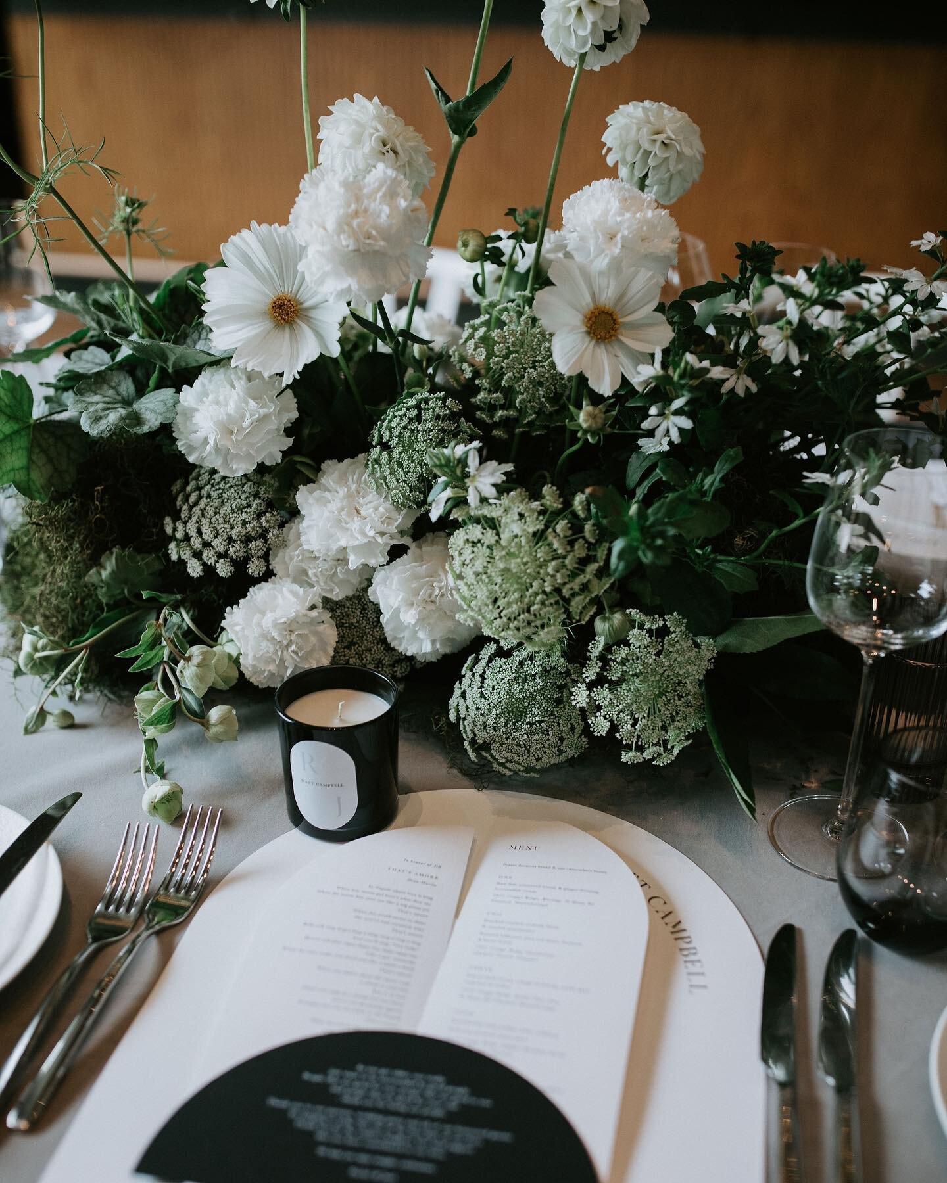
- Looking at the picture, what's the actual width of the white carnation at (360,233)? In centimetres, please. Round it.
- 8 cm
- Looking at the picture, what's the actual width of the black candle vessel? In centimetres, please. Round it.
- 6 cm
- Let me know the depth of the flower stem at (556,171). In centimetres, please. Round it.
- 74 cm
